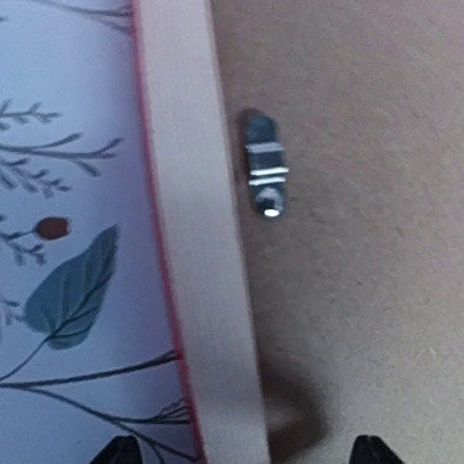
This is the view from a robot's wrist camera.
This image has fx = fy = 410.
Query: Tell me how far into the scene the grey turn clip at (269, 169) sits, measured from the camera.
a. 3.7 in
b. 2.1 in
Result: a. 3.7 in
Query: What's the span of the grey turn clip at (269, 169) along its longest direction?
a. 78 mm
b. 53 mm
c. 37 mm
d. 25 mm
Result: d. 25 mm
